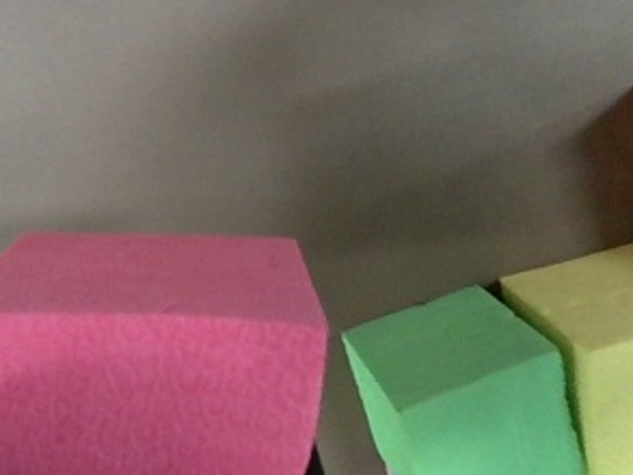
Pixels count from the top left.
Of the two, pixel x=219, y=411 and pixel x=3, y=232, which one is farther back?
pixel x=3, y=232

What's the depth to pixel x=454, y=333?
32.4 centimeters

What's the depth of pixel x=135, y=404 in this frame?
12.9 centimeters

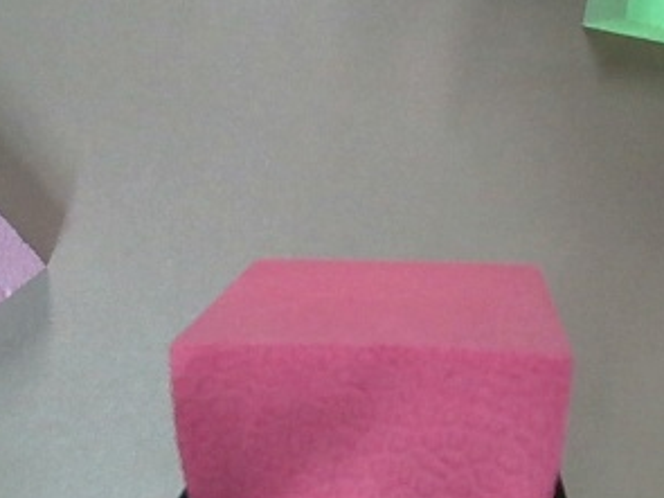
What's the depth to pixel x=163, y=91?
36.4 centimeters

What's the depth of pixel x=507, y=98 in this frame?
35.8 centimeters

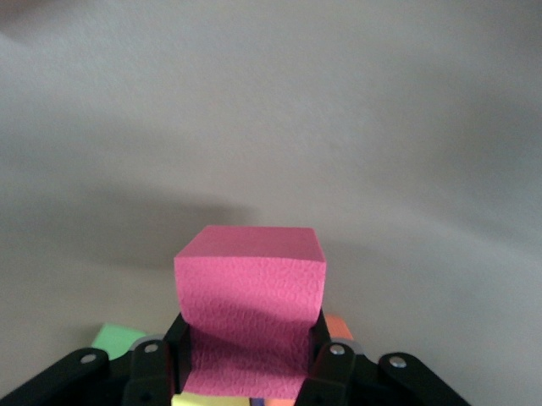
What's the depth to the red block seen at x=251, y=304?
13.1 centimeters

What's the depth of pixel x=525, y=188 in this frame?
29.0 centimeters

